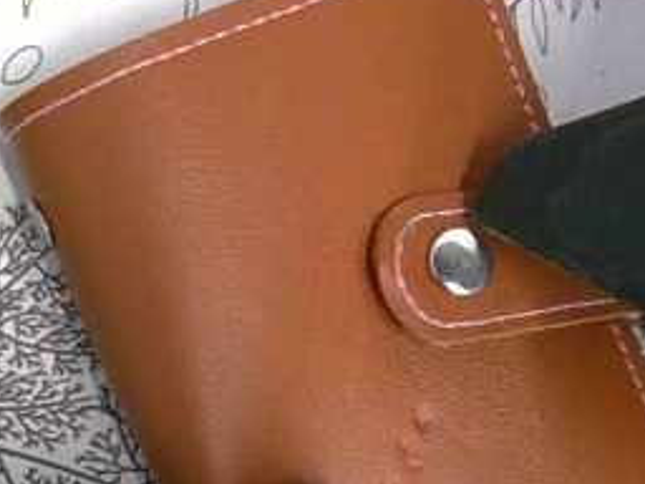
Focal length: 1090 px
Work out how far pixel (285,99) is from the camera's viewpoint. about 0.154 m
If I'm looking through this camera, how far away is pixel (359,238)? about 0.154 m
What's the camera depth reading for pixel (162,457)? about 0.145 m
